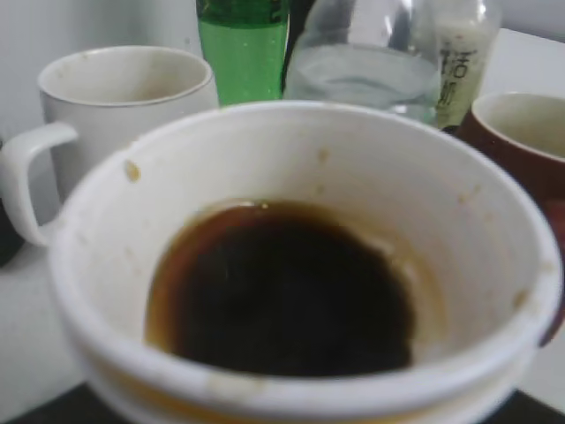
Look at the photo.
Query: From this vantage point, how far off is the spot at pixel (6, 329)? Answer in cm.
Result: 18.6
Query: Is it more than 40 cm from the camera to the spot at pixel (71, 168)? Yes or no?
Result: No
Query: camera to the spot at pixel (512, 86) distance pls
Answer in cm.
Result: 46.8
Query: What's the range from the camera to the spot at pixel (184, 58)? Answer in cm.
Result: 24.2
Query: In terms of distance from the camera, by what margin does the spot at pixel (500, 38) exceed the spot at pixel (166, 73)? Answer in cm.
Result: 39.1
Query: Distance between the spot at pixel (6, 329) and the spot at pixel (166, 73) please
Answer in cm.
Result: 15.0
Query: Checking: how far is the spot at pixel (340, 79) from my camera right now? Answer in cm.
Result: 15.4
